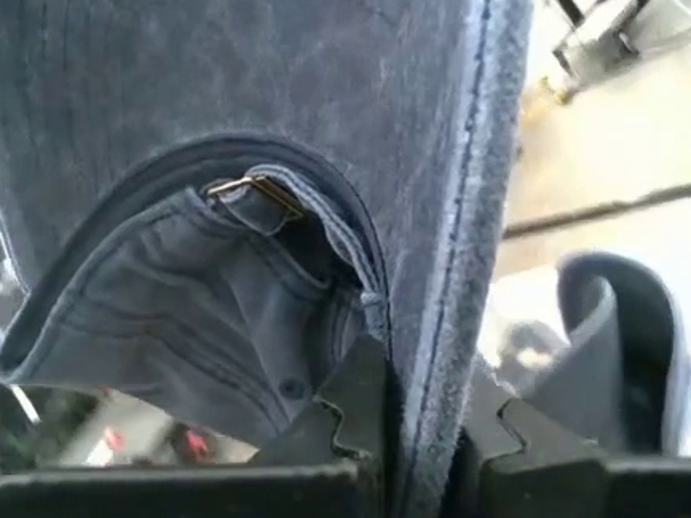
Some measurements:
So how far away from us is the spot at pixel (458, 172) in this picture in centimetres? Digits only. 6.4
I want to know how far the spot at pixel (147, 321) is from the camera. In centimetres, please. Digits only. 16.1
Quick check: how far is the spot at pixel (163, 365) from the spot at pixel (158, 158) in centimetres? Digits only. 6.6
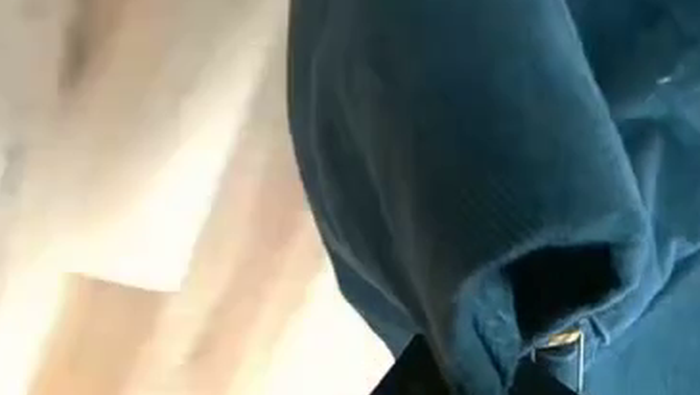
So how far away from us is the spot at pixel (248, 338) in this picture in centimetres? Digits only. 24.0
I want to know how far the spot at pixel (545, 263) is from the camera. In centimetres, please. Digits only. 9.5
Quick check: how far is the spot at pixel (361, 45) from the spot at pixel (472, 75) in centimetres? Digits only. 2.1
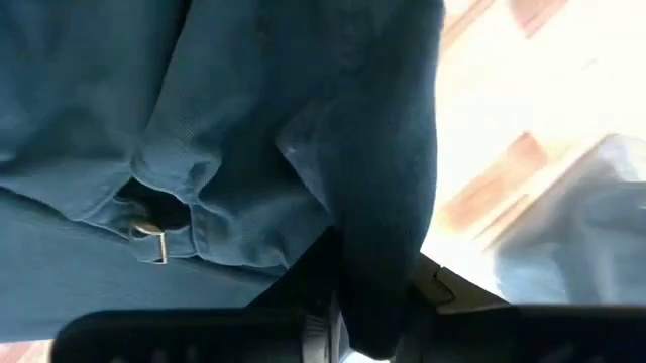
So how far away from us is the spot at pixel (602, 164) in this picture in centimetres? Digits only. 21.4
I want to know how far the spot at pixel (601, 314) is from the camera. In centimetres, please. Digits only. 3.6
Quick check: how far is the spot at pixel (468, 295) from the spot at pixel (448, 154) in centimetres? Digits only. 12.4
